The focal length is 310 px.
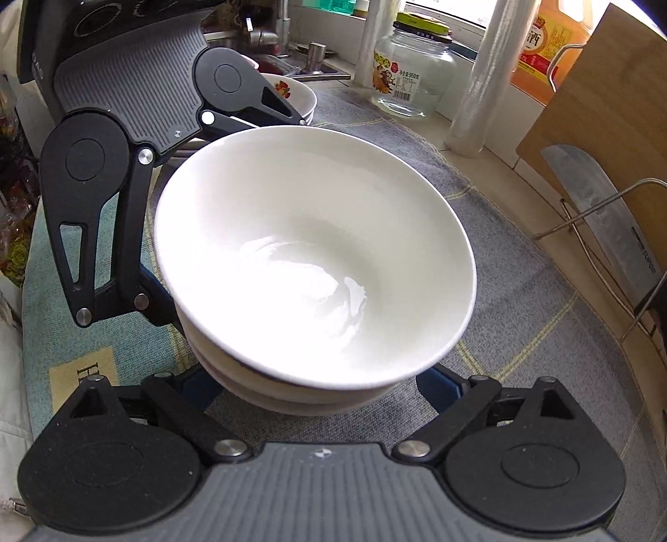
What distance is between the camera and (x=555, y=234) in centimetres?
27.3

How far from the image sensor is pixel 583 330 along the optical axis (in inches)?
7.96

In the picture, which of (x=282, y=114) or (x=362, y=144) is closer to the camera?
(x=362, y=144)

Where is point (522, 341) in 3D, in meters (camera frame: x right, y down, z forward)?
(0.147, 0.041, 0.190)

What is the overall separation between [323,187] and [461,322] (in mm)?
80

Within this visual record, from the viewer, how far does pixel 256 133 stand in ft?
0.35

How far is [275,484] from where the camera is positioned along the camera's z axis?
45 mm

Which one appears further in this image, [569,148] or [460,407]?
[569,148]

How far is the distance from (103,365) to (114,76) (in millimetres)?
155

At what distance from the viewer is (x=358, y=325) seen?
0.417 feet

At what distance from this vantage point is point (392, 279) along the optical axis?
4.98 inches

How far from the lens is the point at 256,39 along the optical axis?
474 mm

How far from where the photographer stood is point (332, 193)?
130 millimetres

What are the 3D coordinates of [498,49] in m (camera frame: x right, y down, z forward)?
(0.192, -0.258, 0.222)

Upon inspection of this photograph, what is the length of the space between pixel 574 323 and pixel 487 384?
20.9 cm

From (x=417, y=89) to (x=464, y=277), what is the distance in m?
0.36

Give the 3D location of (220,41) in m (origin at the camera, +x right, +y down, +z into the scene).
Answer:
(-0.316, -0.759, 0.704)

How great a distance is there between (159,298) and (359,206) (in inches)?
3.82

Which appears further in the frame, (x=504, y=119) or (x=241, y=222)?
(x=504, y=119)

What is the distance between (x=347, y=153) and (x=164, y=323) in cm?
11.3

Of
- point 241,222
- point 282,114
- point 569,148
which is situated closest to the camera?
point 241,222

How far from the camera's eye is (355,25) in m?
0.47

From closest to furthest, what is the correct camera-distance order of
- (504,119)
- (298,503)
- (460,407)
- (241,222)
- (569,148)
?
(298,503) < (460,407) < (241,222) < (569,148) < (504,119)
